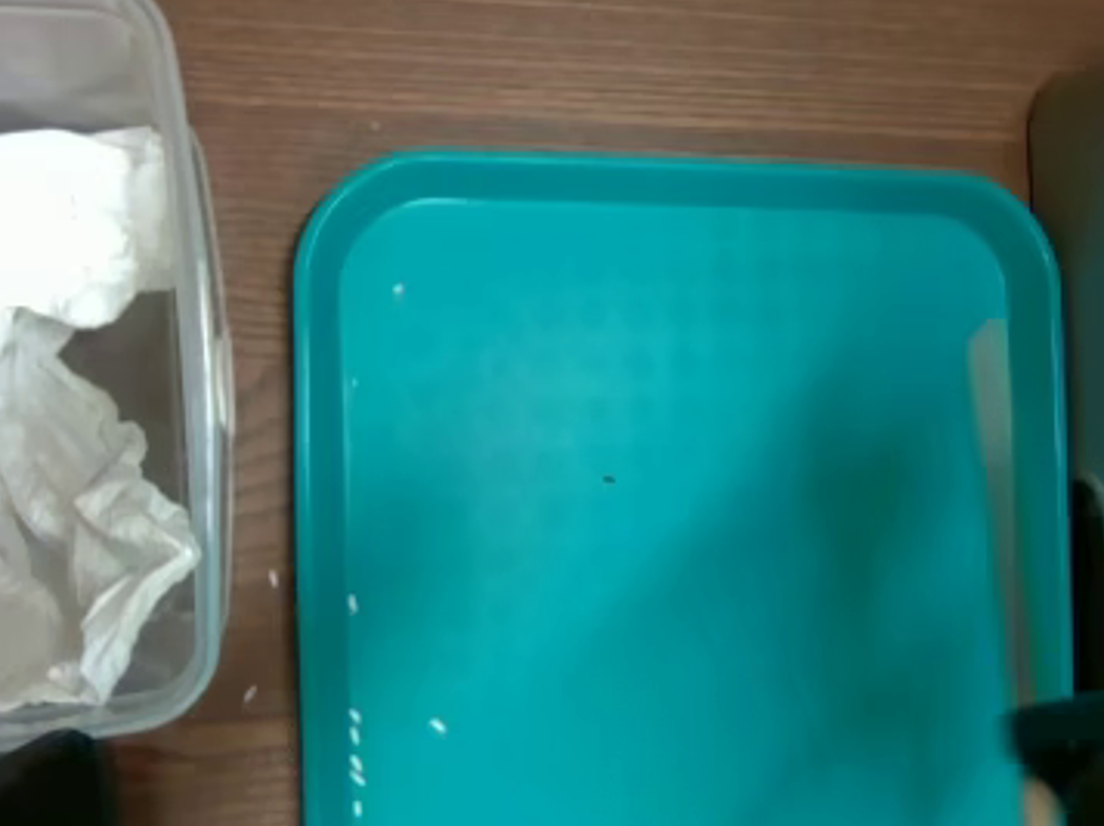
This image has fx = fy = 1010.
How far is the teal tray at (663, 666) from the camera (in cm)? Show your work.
Actual size ≈ 30.4 cm
Edge pixels: (298, 569), (1065, 569)
Size in the image = 1065 - 298 = 767 px
Distance = focal length * actual size / size in the image = 1010 * 30.4 / 767 = 40.0 cm
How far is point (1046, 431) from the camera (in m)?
0.41
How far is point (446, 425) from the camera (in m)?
0.36
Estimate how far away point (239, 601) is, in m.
0.35
